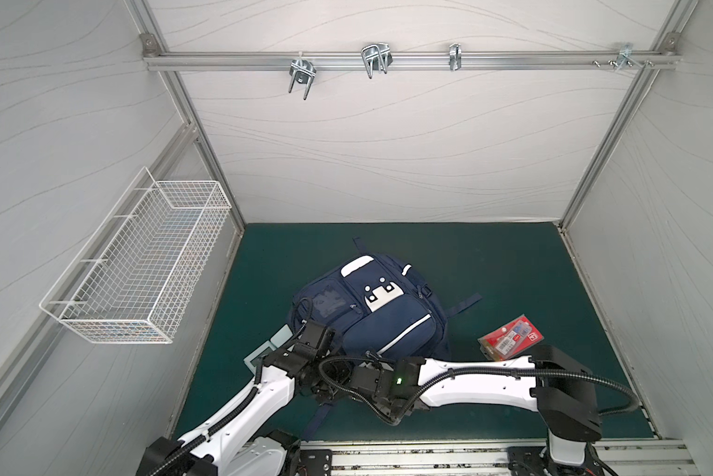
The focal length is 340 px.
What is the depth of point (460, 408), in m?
0.52
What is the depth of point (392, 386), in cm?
57.3
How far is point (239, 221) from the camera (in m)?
1.22
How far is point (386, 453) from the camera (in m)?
0.78
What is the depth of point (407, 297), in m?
0.97
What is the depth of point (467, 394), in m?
0.50
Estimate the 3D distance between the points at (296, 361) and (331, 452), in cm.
31.8
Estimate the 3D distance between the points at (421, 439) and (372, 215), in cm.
73.4
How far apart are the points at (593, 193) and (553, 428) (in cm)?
93.2
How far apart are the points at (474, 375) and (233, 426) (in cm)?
35.1
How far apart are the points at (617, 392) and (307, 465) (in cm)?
63.9
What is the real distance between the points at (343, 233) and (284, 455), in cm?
74.8
